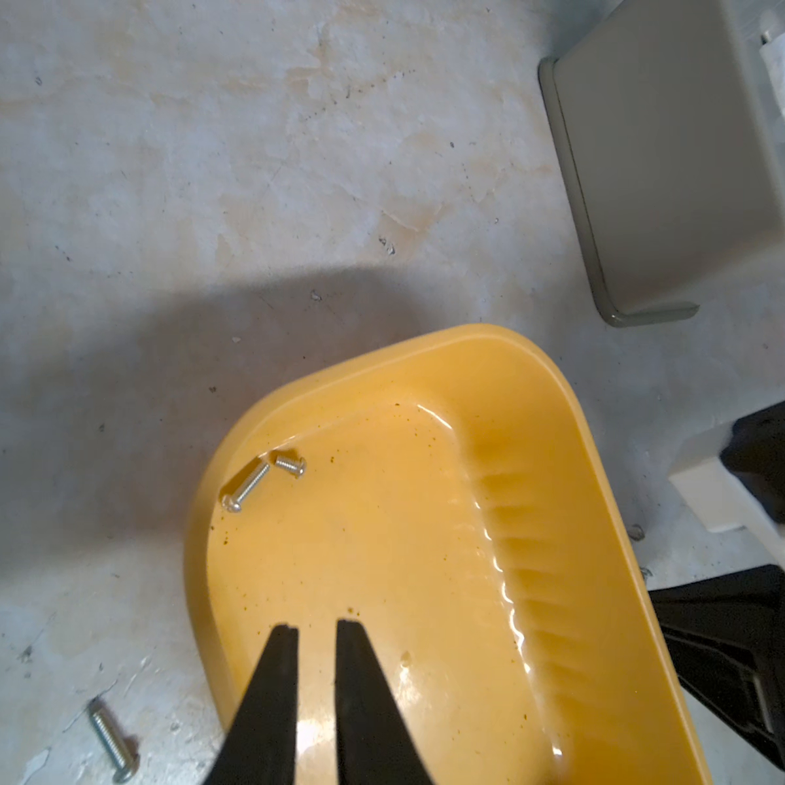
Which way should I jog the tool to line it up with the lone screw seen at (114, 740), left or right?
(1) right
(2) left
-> 2
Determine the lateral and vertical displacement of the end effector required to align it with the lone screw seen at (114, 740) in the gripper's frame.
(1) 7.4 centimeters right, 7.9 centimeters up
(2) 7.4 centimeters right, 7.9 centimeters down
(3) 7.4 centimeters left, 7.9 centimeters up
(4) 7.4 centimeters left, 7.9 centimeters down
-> 4
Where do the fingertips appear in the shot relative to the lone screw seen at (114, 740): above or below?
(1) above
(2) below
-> 1
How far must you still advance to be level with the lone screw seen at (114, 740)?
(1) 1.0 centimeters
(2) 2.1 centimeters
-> 2
